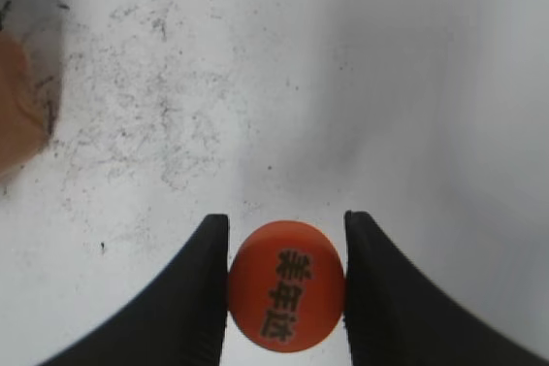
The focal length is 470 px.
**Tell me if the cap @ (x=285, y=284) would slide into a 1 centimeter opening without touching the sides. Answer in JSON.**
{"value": false}

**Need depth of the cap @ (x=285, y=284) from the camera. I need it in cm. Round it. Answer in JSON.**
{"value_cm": 10}

